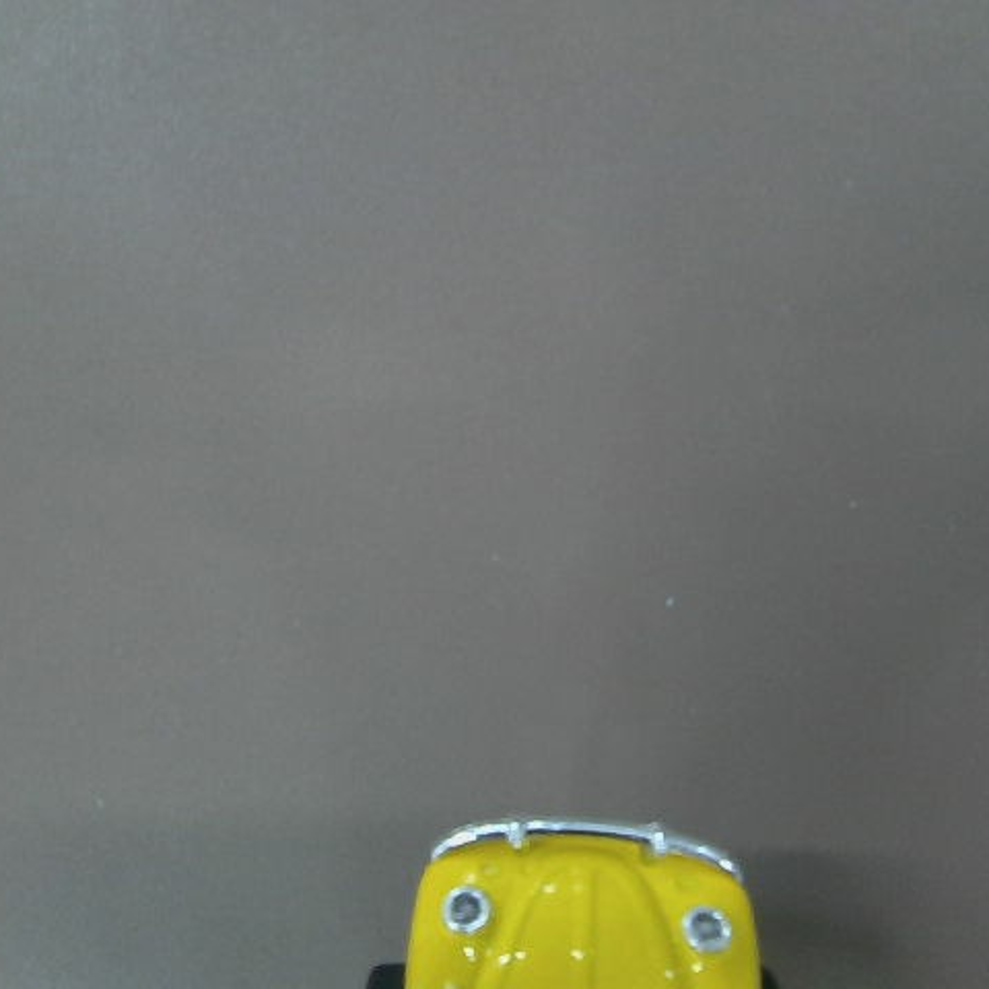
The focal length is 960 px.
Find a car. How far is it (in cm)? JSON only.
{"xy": [530, 901], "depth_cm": 12.5}
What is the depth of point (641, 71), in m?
0.178
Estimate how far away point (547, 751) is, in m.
0.196
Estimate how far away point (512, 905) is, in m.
0.126
